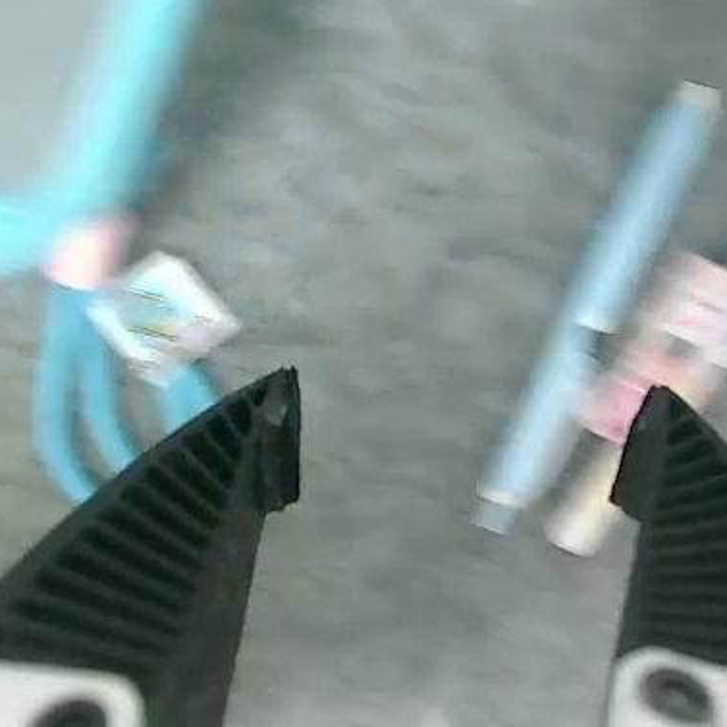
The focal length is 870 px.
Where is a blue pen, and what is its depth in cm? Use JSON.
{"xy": [535, 448], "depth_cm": 26.3}
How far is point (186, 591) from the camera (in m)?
0.09
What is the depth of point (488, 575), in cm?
28.2
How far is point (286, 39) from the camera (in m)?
0.24
